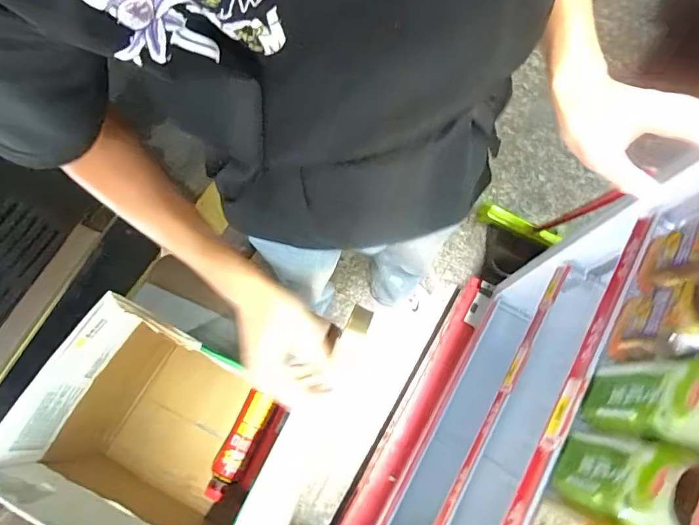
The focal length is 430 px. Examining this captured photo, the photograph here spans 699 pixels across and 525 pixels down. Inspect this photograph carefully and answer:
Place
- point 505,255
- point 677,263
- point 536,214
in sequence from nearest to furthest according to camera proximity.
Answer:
1. point 677,263
2. point 505,255
3. point 536,214

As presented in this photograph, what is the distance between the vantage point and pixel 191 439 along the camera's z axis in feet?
3.065

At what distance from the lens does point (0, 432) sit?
58.5cm

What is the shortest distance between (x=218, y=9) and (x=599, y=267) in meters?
0.834

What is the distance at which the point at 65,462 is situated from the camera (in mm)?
802

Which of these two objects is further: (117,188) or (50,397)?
(50,397)

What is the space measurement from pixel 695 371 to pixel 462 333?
0.882m

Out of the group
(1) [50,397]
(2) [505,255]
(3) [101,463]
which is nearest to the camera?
(1) [50,397]

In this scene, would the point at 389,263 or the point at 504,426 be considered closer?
the point at 504,426

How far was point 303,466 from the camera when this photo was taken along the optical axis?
1293 mm

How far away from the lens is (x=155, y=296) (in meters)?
1.069

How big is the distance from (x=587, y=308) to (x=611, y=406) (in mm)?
478

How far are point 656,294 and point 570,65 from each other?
288 mm

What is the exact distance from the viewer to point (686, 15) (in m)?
1.862

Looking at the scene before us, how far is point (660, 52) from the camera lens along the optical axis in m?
1.928

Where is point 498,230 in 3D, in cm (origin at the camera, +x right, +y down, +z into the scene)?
(52.7, -11.5, 152.7)

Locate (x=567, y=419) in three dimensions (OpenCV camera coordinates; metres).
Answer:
(0.262, 0.189, 0.519)

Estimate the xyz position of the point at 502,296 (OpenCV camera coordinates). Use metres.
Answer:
(0.424, 0.095, 1.196)

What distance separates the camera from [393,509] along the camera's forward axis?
106.7cm

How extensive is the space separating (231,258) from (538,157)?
1604 mm

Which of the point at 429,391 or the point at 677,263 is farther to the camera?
the point at 429,391

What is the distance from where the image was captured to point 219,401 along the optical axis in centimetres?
98.5

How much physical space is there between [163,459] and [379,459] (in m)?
0.574
